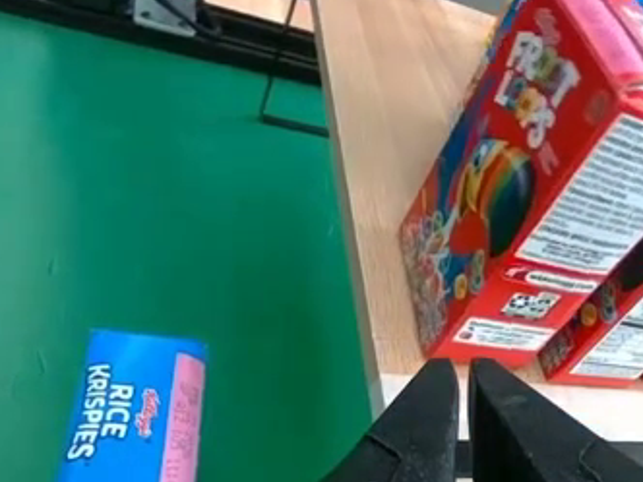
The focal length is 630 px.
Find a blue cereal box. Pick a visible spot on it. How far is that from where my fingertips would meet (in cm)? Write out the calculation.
Where the fingertips would meet: pixel (473, 395), depth: about 10.9 cm
Blue cereal box: pixel (132, 442), depth: about 19.6 cm
Ahead = object depth - fingertip depth = 19.6 - 10.9 = 8.7 cm
Right of the fingertips: about -9.7 cm
Down from the fingertips: about 3.0 cm
Distance = sqrt(ahead^2 + right^2 + down^2) = sqrt(8.7^2 + (-9.7)^2 + 3.0^2) = 13.4 cm
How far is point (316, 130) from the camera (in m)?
0.56
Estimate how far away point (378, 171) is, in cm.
30.5
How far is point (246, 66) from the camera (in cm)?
58.1
